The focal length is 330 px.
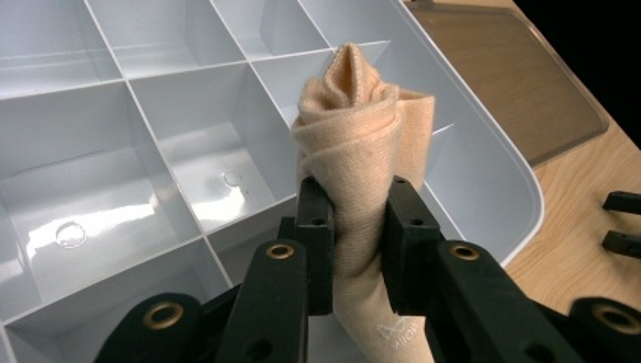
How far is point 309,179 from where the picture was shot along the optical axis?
0.10 metres

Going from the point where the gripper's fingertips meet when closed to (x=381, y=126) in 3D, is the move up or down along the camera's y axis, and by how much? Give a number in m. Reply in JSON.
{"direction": "up", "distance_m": 0.021}

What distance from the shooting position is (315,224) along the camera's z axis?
78mm

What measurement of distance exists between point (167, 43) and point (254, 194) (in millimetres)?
124

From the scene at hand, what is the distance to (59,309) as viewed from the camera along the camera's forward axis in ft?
0.36

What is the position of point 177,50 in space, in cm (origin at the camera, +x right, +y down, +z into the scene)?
(-10.0, -9.2, 22.9)

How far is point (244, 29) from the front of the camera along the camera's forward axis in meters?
0.26

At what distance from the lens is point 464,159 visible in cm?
23.1

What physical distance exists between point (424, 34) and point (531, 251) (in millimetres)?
210

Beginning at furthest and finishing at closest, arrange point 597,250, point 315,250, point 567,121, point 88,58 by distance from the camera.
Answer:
point 567,121
point 597,250
point 88,58
point 315,250

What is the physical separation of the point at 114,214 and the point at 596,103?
635mm

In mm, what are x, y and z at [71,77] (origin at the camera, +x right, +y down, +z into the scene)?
(-147, -61, 192)

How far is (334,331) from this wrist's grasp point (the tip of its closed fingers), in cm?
9.9

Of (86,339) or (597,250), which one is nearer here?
(86,339)

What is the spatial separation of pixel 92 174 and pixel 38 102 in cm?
5.1

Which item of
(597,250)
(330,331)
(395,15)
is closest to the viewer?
(330,331)

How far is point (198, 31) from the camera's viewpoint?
210 millimetres

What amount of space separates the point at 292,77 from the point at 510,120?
28.2 centimetres

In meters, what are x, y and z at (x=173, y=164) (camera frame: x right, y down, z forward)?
(-0.086, -0.011, 0.191)

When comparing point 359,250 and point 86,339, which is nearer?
point 359,250

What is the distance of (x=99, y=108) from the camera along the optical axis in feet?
0.49

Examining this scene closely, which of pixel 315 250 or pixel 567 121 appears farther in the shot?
pixel 567 121

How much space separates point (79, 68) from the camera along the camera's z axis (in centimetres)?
19.6

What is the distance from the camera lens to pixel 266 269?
2.51 inches

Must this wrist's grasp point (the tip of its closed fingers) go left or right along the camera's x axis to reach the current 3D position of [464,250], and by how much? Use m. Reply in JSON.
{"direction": "right", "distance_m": 0.021}

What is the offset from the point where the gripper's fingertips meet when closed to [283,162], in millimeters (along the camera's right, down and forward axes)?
(-30, -18, 70)

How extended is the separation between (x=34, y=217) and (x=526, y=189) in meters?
0.27
